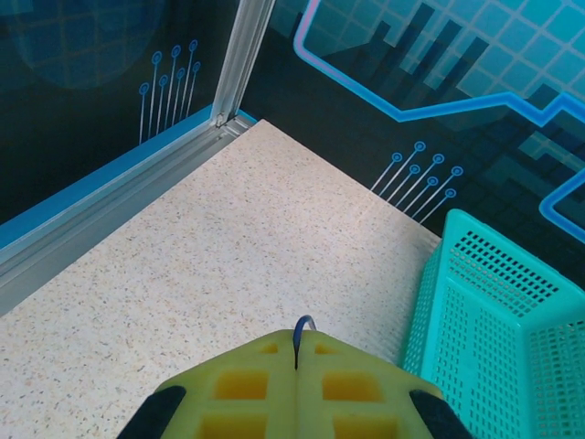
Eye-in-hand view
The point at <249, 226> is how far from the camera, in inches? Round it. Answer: approximately 20 in
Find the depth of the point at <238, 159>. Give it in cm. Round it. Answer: approximately 58 cm
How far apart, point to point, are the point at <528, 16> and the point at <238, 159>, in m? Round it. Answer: approximately 0.44 m
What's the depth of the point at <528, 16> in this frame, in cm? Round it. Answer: approximately 44 cm
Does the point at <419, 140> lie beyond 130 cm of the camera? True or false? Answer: false
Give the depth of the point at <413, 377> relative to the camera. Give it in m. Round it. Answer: approximately 0.07 m
